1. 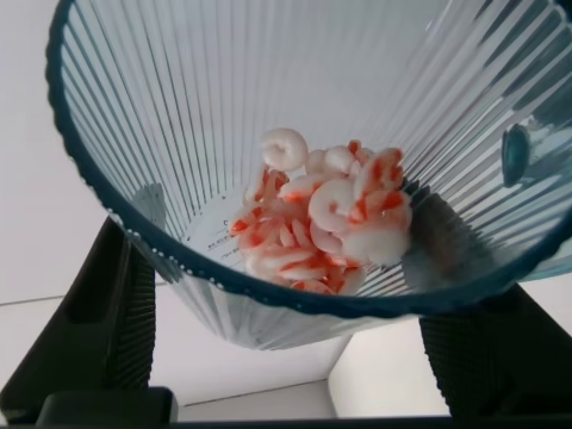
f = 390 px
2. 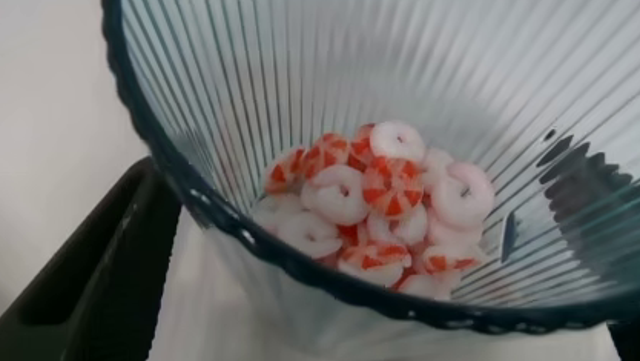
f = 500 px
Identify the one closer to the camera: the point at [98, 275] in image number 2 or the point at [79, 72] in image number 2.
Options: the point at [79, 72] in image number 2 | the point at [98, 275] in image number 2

the point at [98, 275] in image number 2

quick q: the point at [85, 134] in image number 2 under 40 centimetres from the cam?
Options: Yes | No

Yes

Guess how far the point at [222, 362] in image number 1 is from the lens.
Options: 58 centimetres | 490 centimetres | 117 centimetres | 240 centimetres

58 centimetres

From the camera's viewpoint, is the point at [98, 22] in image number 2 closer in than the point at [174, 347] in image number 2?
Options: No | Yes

No

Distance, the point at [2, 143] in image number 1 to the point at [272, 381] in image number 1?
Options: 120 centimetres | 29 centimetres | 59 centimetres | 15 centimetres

59 centimetres

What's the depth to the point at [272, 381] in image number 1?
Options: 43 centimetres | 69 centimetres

69 centimetres

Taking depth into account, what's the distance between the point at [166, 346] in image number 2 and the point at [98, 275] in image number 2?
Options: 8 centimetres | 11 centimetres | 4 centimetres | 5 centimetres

8 centimetres

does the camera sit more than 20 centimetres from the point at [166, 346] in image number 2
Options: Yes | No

No

